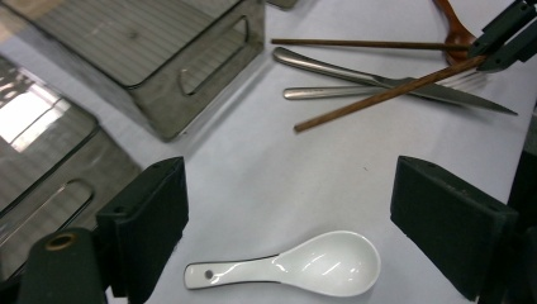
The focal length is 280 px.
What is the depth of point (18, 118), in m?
0.251
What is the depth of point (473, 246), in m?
0.068
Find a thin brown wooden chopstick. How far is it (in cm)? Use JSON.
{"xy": [454, 70], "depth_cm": 18.3}
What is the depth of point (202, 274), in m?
0.193
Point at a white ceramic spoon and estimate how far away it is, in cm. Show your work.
Location: (331, 266)
Edges: (191, 263), (380, 263)
Apparent span = 380 - 191 = 189 px
Actual span ≈ 13.1 cm
Distance from the camera = focal length * actual span / apparent span = 280 * 13.1 / 189 = 19.4 cm
